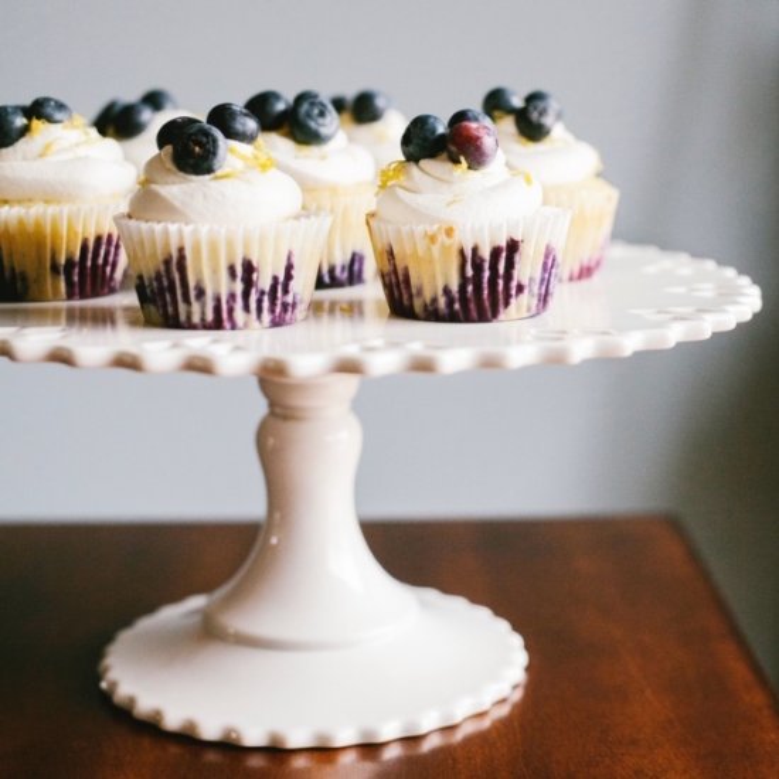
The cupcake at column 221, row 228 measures 69 millimeters across.
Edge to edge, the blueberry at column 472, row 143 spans 16 millimeters.
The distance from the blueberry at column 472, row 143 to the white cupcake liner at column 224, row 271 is 90 millimeters.
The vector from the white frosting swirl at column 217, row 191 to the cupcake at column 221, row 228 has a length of 13 millimeters.
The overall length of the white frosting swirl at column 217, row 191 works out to 53 millimeters.
